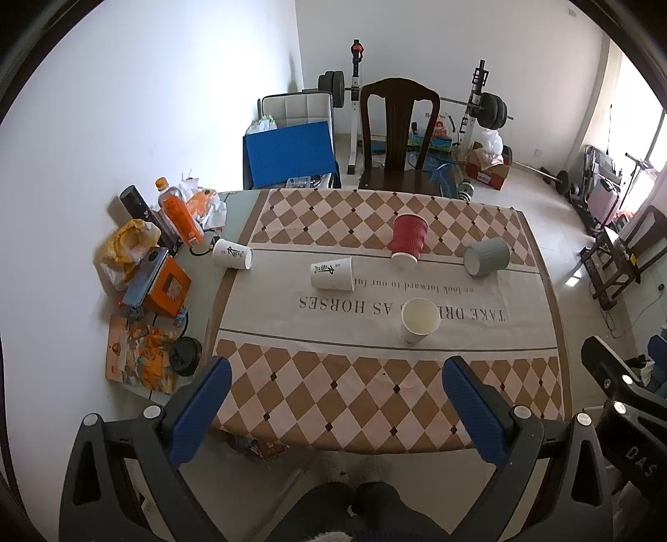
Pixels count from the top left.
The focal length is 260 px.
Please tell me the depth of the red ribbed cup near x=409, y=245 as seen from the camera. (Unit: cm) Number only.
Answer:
56.1
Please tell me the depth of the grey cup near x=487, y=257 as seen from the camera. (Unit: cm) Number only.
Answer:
52.8
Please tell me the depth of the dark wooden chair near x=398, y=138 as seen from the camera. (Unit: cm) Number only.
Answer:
121.0
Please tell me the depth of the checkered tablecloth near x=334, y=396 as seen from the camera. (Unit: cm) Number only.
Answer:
46.0
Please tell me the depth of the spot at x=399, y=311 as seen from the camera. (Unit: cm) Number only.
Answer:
54.9
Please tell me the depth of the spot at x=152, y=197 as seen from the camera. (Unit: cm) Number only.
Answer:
59.5
